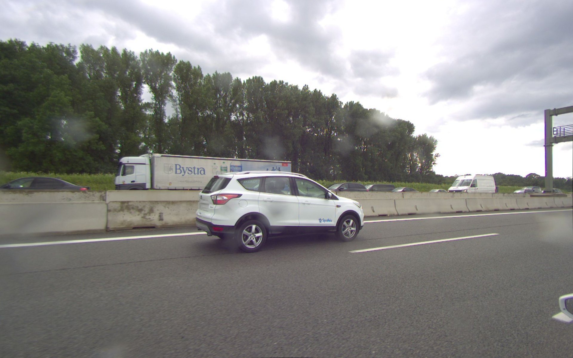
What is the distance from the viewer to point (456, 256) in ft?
20.1

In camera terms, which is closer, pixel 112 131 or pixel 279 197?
pixel 279 197

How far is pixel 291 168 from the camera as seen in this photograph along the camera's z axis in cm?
3201

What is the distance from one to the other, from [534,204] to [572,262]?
20.2m

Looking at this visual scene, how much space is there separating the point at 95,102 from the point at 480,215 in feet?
228

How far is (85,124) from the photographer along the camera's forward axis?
5469cm

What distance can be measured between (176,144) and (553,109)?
249 feet

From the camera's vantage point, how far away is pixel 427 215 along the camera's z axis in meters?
13.6

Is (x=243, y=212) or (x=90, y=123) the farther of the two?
(x=90, y=123)

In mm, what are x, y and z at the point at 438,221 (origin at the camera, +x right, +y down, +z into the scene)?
(5858, 1536, 11514)

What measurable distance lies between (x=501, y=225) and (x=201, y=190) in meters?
10.9

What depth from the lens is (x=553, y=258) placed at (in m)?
6.17

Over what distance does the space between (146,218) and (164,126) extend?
259 feet

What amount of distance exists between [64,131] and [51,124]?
774 centimetres

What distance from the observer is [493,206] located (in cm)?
1879

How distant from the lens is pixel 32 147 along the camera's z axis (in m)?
54.9

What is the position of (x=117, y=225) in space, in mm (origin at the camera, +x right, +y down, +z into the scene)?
(-2856, 710, 4903)

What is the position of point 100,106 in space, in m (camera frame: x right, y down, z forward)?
(-39.57, -14.98, 61.64)

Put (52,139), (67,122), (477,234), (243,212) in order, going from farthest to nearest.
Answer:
1. (67,122)
2. (52,139)
3. (477,234)
4. (243,212)

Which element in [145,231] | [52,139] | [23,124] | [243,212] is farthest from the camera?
[52,139]

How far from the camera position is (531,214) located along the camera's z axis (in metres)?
15.5

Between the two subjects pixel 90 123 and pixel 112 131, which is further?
pixel 112 131

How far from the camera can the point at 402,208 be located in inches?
573
